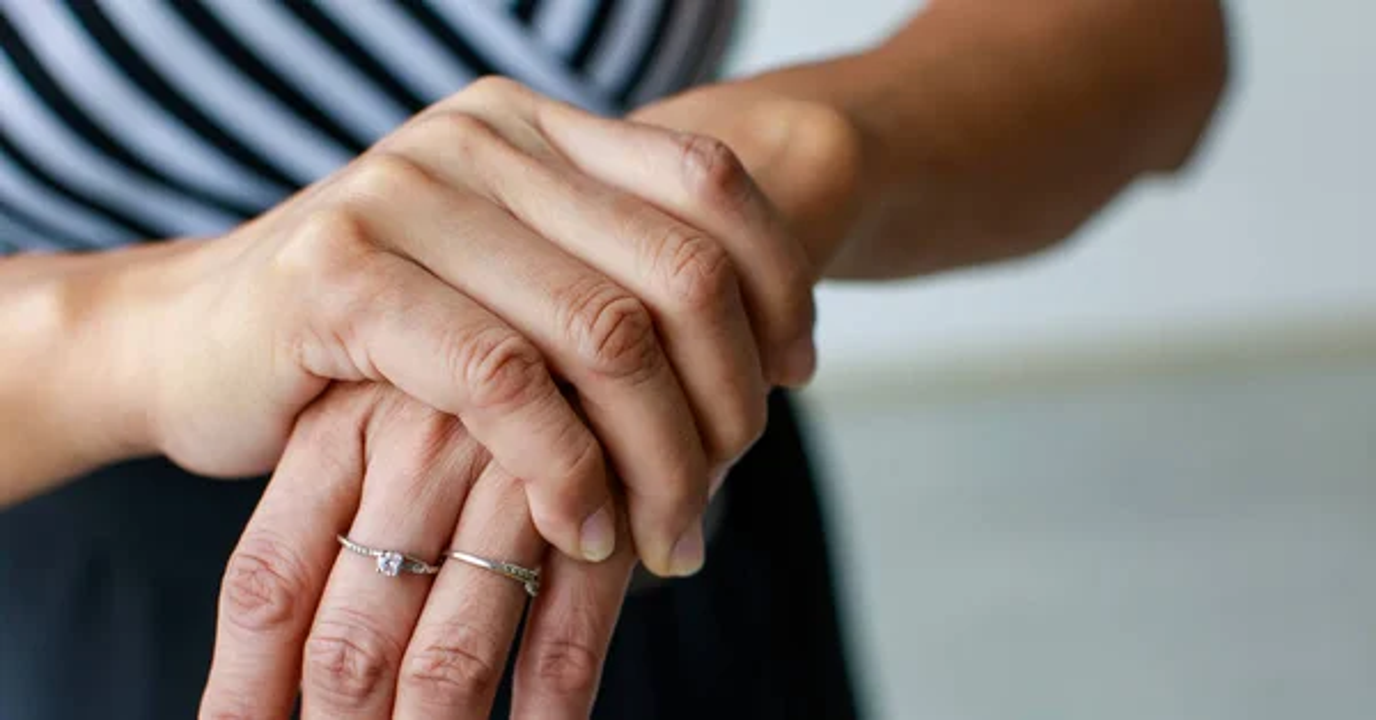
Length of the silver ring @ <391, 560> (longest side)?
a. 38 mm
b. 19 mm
b.
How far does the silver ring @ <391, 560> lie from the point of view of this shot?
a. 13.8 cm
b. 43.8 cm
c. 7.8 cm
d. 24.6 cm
b.
